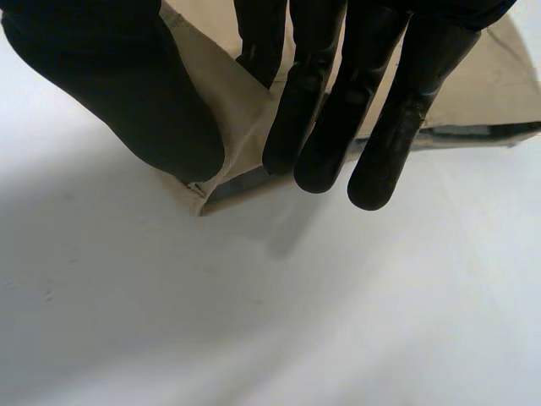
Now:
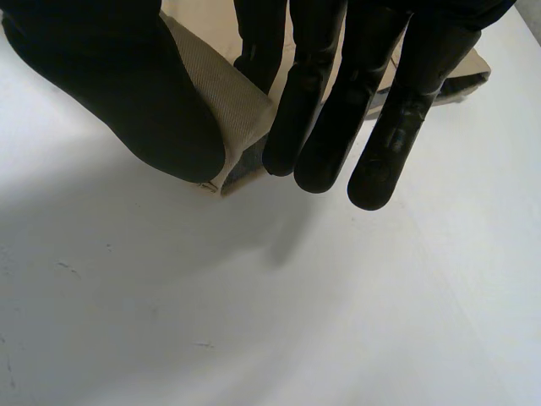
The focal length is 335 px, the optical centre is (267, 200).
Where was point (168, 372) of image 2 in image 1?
[224, 323]
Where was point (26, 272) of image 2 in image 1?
[110, 227]
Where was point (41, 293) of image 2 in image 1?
[121, 246]
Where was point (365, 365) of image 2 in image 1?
[399, 337]
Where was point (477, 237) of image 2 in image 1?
[521, 226]
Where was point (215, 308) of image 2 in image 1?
[266, 271]
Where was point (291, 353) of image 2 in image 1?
[331, 319]
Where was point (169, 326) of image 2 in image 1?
[226, 284]
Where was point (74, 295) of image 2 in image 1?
[148, 250]
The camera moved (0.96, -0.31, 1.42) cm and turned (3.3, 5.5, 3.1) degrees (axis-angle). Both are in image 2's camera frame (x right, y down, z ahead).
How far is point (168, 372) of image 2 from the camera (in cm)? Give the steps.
Same point in image 1: (224, 323)
Lens distortion: small
Corrected for the turn = (224, 323) rotated by (-3.3, -5.5, -3.1) degrees = (197, 351)
Disparity in x = 197 − 168 = 29 px
Pixels from centre = 197 − 267 = -70 px
Depth = (focal length × move right − pixels from centre × move ahead) ÷ disparity = (335 × 0.96 − (-70) × 1.42) ÷ 29 = (321.6 − (-99.4)) ÷ 29 = 421 ÷ 29 = 14.5 cm
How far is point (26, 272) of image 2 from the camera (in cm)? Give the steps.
Same point in image 1: (110, 227)
Lens distortion: small
Corrected for the turn = (110, 227) rotated by (-3.3, -5.5, -3.1) degrees = (70, 258)
Disparity in x = 70 − 26 = 44 px
Pixels from centre = 70 − 267 = -197 px
Depth = (focal length × move right − pixels from centre × move ahead) ÷ disparity = (335 × 0.96 − (-197) × 1.42) ÷ 44 = (321.6 − (-279.74)) ÷ 44 = 601.34 ÷ 44 = 13.7 cm
